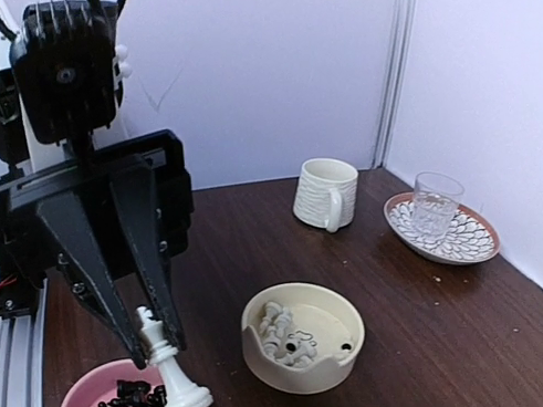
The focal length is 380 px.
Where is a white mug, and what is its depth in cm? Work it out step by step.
Location: (325, 197)
Edge pixels: (298, 189), (355, 200)
Apparent size = sqrt((355 - 298)^2 + (200 - 189)^2) = 58 px
Physical size: about 9.4 cm
Distance from the camera = focal length * physical size / apparent size = 380 * 9.4 / 58 = 61.6 cm
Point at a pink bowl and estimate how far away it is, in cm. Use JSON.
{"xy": [94, 387], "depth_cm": 29.9}
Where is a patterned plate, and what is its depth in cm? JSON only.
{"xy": [470, 243], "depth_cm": 58.5}
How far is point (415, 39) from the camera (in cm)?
70.5
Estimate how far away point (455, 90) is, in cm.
64.6
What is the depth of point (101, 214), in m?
0.16
